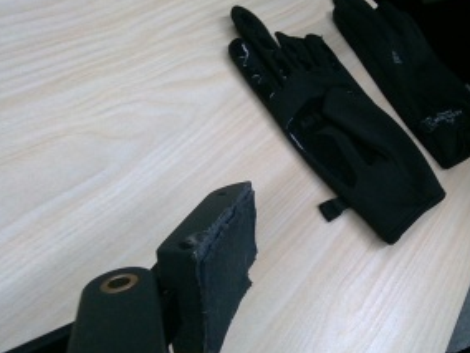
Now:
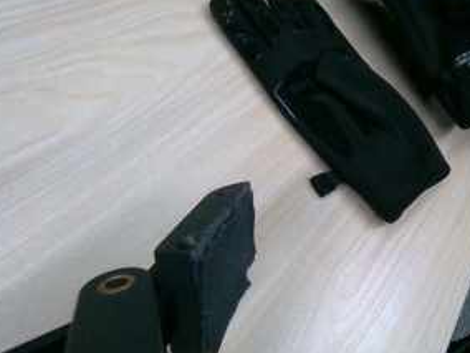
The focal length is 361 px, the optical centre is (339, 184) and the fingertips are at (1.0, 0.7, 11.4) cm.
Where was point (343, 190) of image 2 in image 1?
[348, 215]
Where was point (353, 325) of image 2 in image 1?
[357, 338]
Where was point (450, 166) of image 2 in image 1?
[445, 191]
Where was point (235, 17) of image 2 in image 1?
[251, 59]
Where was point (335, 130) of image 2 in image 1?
[340, 160]
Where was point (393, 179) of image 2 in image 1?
[393, 204]
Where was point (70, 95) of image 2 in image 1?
[112, 136]
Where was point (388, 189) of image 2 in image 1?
[388, 213]
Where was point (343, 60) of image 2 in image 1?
[347, 94]
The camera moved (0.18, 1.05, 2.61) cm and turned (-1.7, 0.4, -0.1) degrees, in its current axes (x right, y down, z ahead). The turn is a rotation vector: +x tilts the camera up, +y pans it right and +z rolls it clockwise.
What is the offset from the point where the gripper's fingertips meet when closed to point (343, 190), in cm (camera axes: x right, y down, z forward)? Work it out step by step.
In image 1: (348, 215)
Lens distortion: small
With the camera's turn undone = (348, 215) rotated by (1.7, -0.4, 0.1) degrees = (345, 204)
Shift in y = 204 - 190 = 14 px
Pixels from centre = 204 - 184 = 20 px
Depth = (focal length * move down - pixels from centre * move ahead) / shift = (361 * 1.05 - 20 * 2.61) / 14 = (379.05 - 52.2) / 14 = 326.85 / 14 = 23.3 cm
Right of the camera = (x - centre x) * depth / focal length = (343 - 339) * 23.3 / 361 = 0.3 cm
Down from the camera = (y - centre y) * depth / focal length = (190 - 184) * 23.3 / 361 = 0.4 cm
Offset = (right, down, depth) - fingertips = (0.3, 0.4, 23.3) - (1.0, 0.7, 11.4) = (-0.7, -0.3, 11.9) cm
Between the fingers? no
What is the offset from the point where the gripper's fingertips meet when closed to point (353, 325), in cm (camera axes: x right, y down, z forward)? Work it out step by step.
In image 1: (357, 338)
Lens distortion: small
With the camera's turn undone = (357, 338) rotated by (1.7, -0.4, 0.1) degrees = (354, 325)
Shift in x = 354 - 353 = 1 px, too small to triangulate
Estimated depth ~ 19.3 cm
Right of the camera = (x - centre x) * depth / focal length = (353 - 339) * 19.3 / 361 = 0.7 cm
Down from the camera = (y - centre y) * depth / focal length = (325 - 184) * 19.3 / 361 = 7.5 cm
Offset = (right, down, depth) - fingertips = (0.7, 7.5, 19.3) - (1.0, 0.7, 11.4) = (-0.3, 6.8, 7.9) cm
Between the fingers? no
